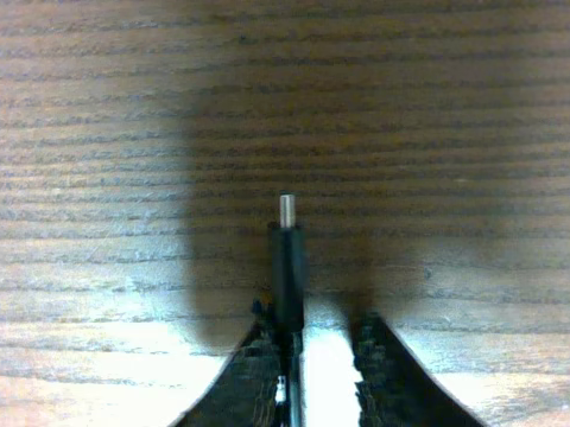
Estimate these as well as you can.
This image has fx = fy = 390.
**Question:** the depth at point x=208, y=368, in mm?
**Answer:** 103 millimeters or so.

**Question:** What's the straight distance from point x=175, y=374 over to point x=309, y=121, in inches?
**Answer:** Somewhere around 2.9 inches.

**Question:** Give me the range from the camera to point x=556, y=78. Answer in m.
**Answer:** About 0.077 meters from the camera.

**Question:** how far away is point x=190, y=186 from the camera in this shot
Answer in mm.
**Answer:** I'd estimate 89 millimeters.

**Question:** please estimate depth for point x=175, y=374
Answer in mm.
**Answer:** It's 104 millimeters away.

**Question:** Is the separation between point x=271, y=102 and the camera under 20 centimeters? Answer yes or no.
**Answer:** yes

